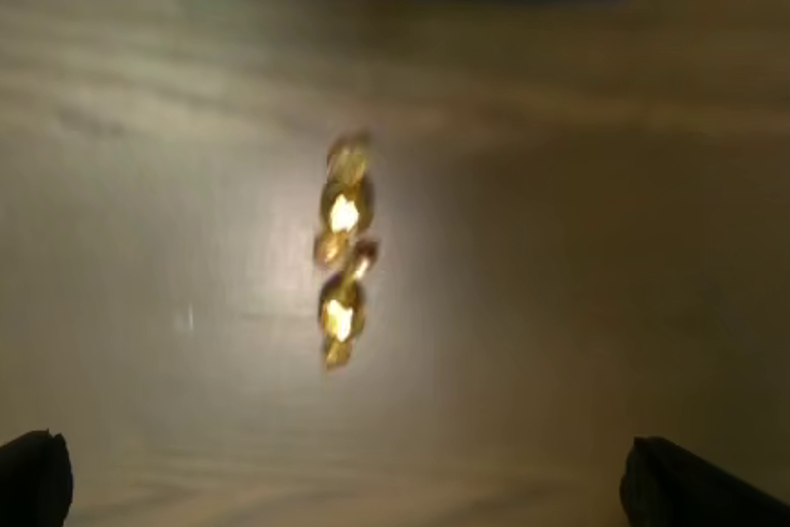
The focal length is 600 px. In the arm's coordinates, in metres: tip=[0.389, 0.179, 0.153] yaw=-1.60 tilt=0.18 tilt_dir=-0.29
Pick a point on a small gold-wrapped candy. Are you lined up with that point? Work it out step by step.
Small gold-wrapped candy: at (345, 202)
Going straight down, the gripper lands at: (340, 208)
Gap right in the image ≈ 0.002 m
Gap up in the image ≈ 0.003 m
Image right, in the arm's axes = (cos(yaw), sin(yaw)) = (cos(-1.60), sin(-1.60)) = (-0.029, -1.000)
Image up, in the arm's axes = (-sin(yaw), cos(yaw)) = (1.000, -0.029)
Move = gap right × image right + gap up × image up = 0.002 × (-0.029, -1.000) + 0.003 × (1.000, -0.029) = (0.003, -0.002) m
Target = tip + move = (0.389, 0.179) + (0.003, -0.002) = (0.392, 0.177) m
Length of the move = √(0.003² + (-0.002)²) = 0.004 m
Lined up (within 0.02 m)? 0.004 < 0.02, so yes
